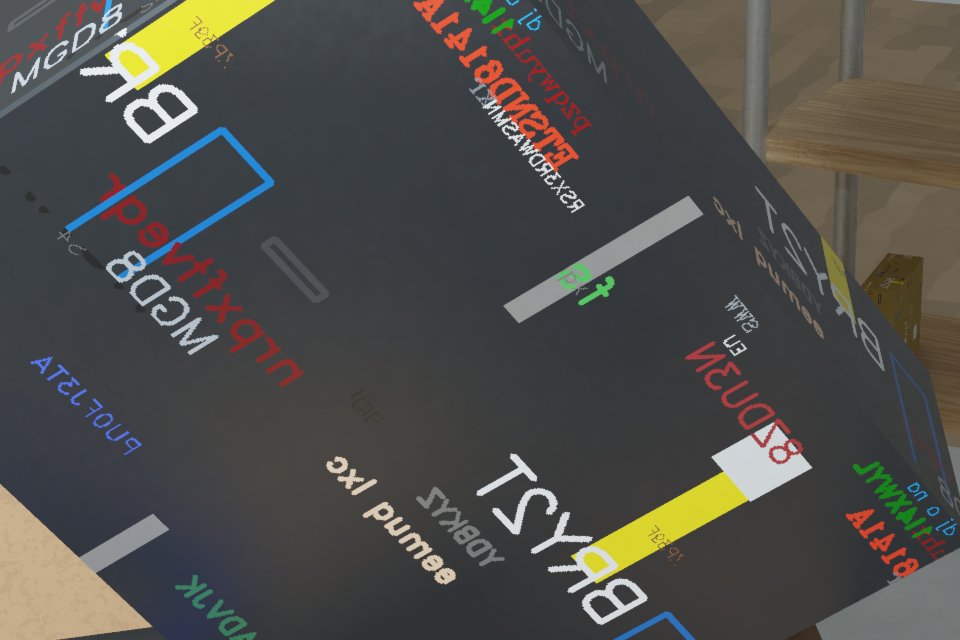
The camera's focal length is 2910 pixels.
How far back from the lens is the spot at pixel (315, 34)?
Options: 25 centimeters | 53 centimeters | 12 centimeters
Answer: 53 centimeters
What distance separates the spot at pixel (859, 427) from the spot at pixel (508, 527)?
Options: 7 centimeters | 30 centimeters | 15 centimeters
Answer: 7 centimeters
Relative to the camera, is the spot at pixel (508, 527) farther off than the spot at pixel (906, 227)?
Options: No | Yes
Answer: No
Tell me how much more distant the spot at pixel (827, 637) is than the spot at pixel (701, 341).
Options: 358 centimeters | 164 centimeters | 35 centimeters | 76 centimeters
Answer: 35 centimeters
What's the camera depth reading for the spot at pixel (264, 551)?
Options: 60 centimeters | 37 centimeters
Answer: 60 centimeters
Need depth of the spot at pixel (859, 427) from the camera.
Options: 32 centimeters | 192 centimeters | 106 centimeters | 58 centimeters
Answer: 58 centimeters
